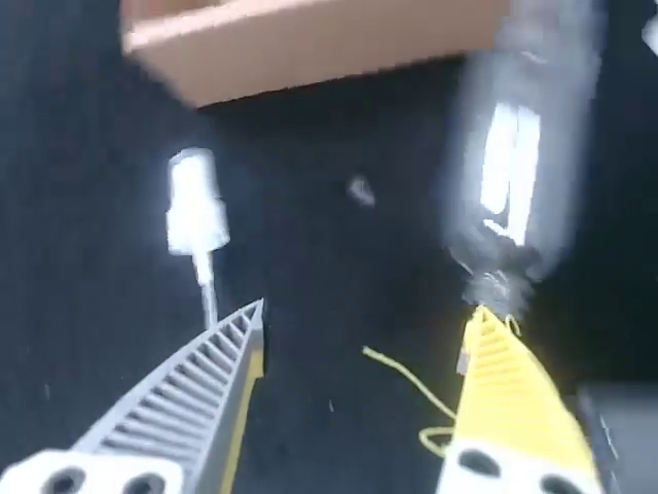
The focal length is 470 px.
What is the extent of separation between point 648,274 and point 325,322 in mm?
123

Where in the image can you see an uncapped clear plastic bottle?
[514, 154]

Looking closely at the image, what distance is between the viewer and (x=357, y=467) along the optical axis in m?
0.186

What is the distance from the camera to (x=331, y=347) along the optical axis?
0.198m

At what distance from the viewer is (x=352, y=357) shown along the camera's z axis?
195 millimetres

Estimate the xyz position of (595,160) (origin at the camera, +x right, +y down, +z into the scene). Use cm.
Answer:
(10.9, -3.1, 18.4)

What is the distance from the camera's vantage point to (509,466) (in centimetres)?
7.2

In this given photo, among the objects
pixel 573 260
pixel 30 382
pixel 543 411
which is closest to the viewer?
pixel 543 411

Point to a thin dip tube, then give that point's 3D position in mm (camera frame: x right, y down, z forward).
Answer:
(207, 283), at (-52, 21, 220)

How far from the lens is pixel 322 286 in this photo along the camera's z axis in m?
0.204

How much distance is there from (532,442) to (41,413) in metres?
0.241

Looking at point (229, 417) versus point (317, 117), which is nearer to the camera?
point (229, 417)

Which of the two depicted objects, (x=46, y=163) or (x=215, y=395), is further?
(x=46, y=163)

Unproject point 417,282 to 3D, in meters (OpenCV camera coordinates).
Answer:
(0.042, 0.018, 0.193)

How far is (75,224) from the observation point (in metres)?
0.254

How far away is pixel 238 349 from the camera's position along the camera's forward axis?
0.355 ft

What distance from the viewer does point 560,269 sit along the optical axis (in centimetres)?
18.0

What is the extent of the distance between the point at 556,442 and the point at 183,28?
0.585 ft

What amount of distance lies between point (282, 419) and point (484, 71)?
0.172 metres
